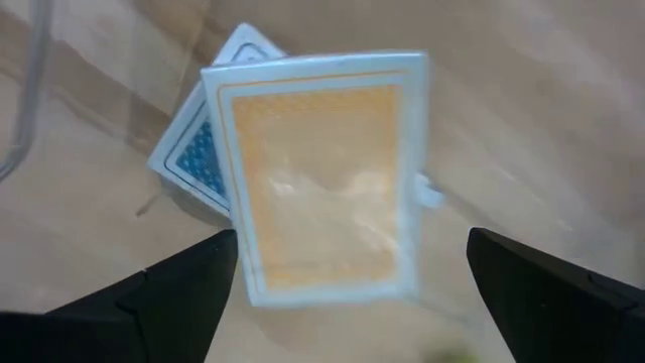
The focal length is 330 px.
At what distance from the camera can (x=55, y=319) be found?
43 millimetres

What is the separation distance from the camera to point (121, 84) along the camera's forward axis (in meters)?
0.135

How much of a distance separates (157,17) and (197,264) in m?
0.101

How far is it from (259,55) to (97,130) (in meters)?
0.085

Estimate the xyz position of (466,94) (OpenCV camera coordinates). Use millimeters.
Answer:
(60, -39, 140)

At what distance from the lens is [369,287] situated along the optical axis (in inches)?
5.03

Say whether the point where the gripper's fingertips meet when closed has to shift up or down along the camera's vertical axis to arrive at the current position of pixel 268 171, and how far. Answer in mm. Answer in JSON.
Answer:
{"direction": "up", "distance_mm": 23}

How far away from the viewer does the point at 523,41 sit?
5.17 inches

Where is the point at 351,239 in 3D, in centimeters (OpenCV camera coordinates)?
(0.9, 2.0, 11.9)

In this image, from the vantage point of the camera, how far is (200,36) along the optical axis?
12.8cm

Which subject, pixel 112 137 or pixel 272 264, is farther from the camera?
pixel 112 137

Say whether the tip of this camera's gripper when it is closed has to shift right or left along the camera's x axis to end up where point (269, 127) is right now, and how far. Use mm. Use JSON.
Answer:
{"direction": "left", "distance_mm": 27}

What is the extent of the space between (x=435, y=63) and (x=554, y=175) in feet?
0.273

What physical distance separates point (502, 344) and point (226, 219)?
0.186 meters

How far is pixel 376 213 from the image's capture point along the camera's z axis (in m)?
0.115

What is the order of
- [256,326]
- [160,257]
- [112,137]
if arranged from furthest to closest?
[256,326] → [160,257] → [112,137]

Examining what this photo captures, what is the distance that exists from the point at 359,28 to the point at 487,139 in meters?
0.076

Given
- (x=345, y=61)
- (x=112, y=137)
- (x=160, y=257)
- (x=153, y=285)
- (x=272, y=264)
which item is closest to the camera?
(x=153, y=285)

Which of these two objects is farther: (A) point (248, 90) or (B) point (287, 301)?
(B) point (287, 301)

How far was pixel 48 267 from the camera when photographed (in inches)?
6.79

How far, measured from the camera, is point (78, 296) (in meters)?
0.181

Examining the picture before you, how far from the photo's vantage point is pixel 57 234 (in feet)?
0.540

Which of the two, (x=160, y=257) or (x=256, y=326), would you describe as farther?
(x=256, y=326)

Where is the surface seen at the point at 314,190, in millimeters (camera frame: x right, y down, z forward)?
(-4, 2, 111)

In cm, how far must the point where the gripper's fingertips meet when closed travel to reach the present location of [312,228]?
1.6

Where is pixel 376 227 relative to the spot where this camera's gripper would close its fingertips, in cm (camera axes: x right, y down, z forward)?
(0.8, -0.4, 0.8)

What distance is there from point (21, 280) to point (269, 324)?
0.136 meters
